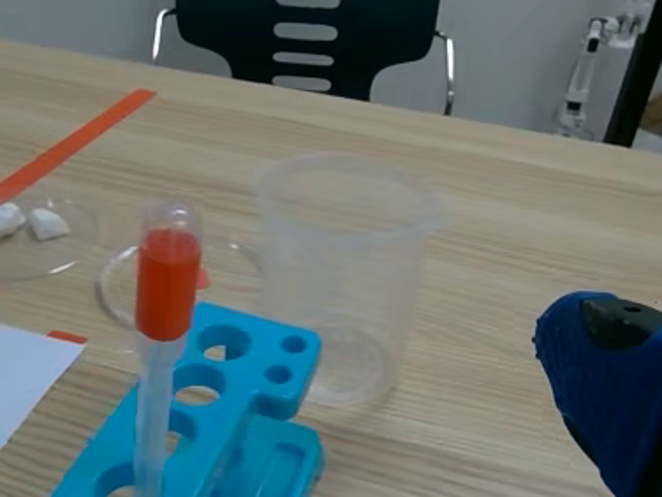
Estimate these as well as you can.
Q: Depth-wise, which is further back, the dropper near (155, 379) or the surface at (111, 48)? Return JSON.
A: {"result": "surface at (111, 48)"}
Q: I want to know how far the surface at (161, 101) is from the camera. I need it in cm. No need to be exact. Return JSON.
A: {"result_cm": 60}
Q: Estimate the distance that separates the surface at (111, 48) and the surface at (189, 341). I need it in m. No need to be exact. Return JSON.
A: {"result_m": 1.20}
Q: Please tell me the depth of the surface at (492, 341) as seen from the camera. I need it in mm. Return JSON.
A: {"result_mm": 367}
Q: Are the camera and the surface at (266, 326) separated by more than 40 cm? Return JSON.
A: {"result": false}
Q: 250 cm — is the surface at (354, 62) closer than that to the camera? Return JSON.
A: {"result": true}
